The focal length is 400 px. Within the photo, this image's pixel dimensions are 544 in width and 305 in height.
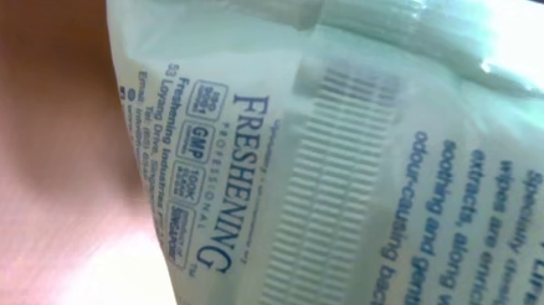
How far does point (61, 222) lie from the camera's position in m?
0.14

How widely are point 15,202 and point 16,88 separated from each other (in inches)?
1.45

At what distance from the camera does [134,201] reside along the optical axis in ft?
0.47

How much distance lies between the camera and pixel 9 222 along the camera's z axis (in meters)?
0.13

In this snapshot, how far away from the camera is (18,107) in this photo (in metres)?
0.12

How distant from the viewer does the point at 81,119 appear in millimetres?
131

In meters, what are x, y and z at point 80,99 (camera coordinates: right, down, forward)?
(-0.062, -0.017, 0.130)

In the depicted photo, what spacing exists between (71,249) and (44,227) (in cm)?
1.2

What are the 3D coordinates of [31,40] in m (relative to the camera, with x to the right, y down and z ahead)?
(-0.073, -0.034, 0.121)

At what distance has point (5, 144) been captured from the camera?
0.12 m

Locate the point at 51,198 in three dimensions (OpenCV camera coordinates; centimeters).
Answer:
(-7.4, 1.6, 13.2)

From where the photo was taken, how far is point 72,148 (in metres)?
0.13

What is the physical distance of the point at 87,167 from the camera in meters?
0.14

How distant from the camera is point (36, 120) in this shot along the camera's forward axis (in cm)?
12.6
